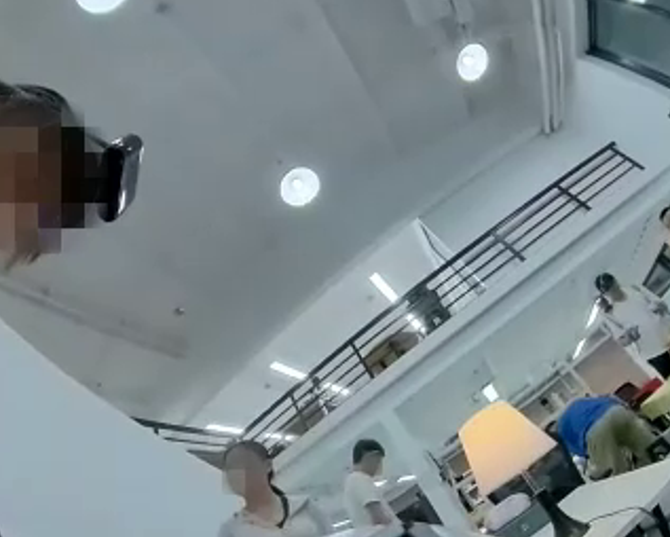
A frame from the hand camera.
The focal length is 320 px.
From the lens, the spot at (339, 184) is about 5386 mm away.
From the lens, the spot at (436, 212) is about 5116 mm away.
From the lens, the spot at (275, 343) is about 6249 mm away.
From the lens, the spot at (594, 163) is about 3928 mm away.
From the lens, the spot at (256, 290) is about 5648 mm away.
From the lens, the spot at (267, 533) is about 841 mm away.
